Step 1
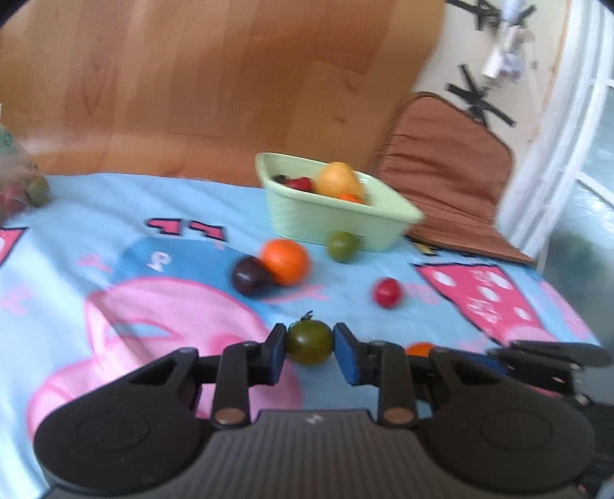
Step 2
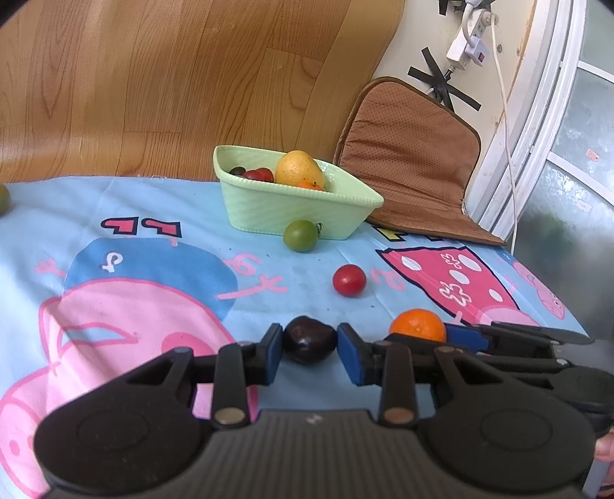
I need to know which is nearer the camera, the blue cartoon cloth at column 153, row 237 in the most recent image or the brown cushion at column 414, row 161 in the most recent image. the blue cartoon cloth
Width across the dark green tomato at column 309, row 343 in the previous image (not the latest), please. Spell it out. three centimetres
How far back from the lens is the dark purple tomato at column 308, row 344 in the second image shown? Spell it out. fourteen centimetres
